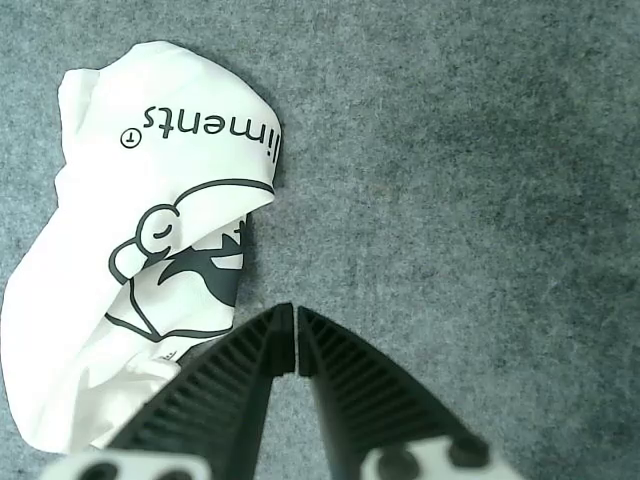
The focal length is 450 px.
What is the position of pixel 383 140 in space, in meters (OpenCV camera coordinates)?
(0.038, -0.058, 0.262)

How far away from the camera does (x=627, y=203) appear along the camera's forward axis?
0.808 ft

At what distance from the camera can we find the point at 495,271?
0.258m

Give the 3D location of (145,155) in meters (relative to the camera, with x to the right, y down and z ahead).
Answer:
(-0.091, -0.045, 0.240)

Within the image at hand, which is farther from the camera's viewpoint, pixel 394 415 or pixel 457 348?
pixel 457 348

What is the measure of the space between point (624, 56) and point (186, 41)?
24.8 centimetres

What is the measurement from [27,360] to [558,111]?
0.990ft

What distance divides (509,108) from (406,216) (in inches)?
3.22

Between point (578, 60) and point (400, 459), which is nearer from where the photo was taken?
point (400, 459)

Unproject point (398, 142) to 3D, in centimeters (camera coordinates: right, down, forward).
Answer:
(4.7, -5.7, 26.1)

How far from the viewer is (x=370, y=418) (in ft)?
0.289

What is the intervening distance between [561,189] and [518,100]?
5.5 centimetres

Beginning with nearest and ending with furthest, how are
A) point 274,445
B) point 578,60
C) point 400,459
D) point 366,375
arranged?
1. point 400,459
2. point 366,375
3. point 578,60
4. point 274,445

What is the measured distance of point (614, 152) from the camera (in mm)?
246

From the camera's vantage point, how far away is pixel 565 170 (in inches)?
9.84

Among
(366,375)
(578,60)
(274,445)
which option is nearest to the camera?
(366,375)

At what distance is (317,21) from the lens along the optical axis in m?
0.264

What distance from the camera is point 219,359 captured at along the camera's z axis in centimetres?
10.7

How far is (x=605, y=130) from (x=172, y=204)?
23.6cm

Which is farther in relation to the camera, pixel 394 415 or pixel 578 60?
pixel 578 60

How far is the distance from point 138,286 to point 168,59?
13.0cm

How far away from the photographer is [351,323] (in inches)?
10.66

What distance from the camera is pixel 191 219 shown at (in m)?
0.241
